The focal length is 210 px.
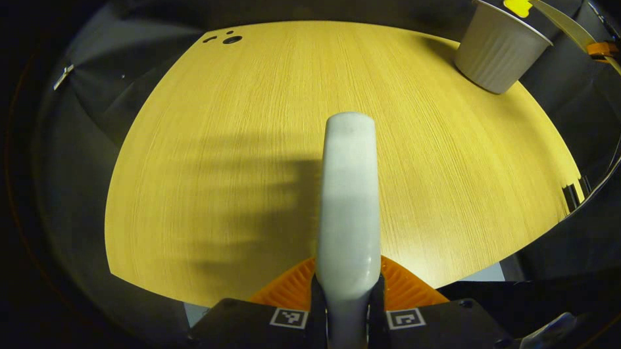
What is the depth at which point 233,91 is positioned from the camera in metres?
0.321

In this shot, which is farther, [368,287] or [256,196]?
[256,196]

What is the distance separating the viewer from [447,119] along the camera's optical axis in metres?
0.295

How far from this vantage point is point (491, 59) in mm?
270

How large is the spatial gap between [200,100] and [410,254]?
1.351 ft

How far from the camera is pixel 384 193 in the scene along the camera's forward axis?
0.240m

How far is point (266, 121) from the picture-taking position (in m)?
0.290

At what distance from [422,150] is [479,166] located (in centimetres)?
11.0

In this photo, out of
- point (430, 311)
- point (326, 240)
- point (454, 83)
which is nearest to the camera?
point (430, 311)

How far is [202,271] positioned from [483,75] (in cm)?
67.1

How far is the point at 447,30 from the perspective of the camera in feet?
1.384

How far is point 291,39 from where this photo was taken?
1.332ft

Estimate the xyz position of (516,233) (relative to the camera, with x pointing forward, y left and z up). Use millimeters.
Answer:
(196, -311, -115)

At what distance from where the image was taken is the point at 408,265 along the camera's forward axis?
0.199 metres

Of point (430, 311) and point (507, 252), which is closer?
point (430, 311)

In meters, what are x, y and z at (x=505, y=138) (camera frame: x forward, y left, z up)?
(0.279, -0.385, 0.078)

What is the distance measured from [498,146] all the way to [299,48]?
18.58 inches

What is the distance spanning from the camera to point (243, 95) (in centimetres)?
31.6

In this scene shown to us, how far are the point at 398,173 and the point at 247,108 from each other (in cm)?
24.7

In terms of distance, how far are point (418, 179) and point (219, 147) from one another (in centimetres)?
27.2

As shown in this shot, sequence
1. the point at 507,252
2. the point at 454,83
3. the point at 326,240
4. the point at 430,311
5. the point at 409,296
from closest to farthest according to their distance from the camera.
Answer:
the point at 430,311 → the point at 409,296 → the point at 326,240 → the point at 507,252 → the point at 454,83

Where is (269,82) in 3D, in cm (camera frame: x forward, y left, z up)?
(33.0, 7.7, 17.9)

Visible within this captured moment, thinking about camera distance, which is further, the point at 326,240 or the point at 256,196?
the point at 256,196
